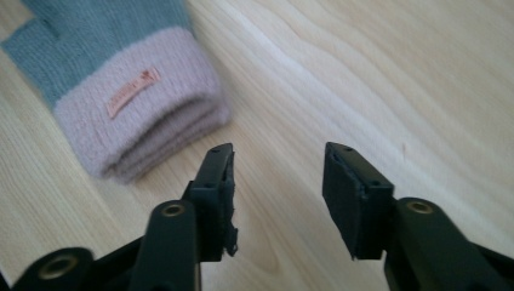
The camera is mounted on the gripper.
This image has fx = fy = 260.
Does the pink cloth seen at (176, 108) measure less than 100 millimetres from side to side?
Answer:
yes
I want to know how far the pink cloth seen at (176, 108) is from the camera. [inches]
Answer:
The depth is 5.3 inches.
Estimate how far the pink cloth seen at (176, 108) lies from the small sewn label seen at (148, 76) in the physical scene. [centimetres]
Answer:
Looks like 2.0 centimetres.
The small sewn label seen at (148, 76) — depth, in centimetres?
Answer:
Around 13.1 centimetres.
